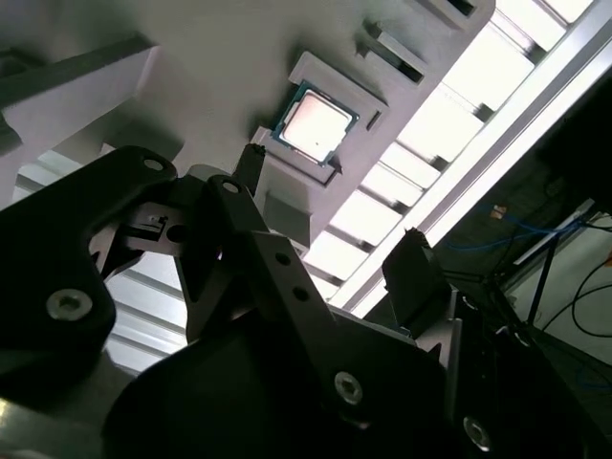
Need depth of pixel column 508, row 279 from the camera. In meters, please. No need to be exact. About 1.28 metres.
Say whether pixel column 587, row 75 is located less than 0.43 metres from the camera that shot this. Yes.
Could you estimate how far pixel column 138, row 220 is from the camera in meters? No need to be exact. About 0.10 metres.
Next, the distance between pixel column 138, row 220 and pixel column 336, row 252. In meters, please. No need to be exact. About 0.20 metres.
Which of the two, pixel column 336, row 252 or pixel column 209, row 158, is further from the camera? Pixel column 336, row 252.
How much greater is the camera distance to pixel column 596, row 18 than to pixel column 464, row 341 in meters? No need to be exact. About 0.11 metres.
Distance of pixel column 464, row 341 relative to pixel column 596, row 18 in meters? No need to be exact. About 0.21 metres.
